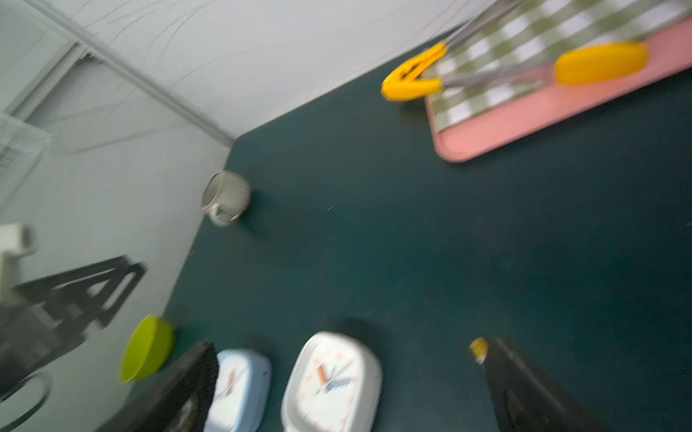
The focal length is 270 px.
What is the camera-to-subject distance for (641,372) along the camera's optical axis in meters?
0.197

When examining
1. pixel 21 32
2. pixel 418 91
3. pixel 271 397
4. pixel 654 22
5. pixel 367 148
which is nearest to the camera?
pixel 654 22

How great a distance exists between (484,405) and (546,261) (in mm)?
129

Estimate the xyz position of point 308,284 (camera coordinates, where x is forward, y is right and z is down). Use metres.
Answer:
(0.413, -0.056, 0.095)

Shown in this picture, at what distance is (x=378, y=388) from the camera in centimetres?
28.9

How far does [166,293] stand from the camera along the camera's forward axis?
70.4cm

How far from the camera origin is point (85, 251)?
1.951 ft

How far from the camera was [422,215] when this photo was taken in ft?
1.138

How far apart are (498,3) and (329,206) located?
363 mm

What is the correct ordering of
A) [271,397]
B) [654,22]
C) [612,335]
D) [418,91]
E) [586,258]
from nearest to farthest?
[612,335], [586,258], [654,22], [271,397], [418,91]

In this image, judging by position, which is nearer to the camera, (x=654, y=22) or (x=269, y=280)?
(x=654, y=22)

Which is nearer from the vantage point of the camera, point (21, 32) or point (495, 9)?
point (495, 9)

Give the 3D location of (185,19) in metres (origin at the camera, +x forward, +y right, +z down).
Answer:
(0.542, -0.330, -0.376)

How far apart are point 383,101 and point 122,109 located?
658 millimetres

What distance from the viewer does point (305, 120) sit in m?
0.645

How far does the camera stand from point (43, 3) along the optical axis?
0.551m

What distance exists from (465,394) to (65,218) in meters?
0.785

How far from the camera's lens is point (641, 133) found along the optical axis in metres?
0.249

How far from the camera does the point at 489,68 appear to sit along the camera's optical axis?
364 millimetres

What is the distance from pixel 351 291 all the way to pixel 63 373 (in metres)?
0.652

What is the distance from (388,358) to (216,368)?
0.237 m

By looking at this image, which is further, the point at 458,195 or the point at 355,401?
the point at 458,195

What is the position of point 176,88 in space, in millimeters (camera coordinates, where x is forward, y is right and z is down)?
(692, -439, -309)
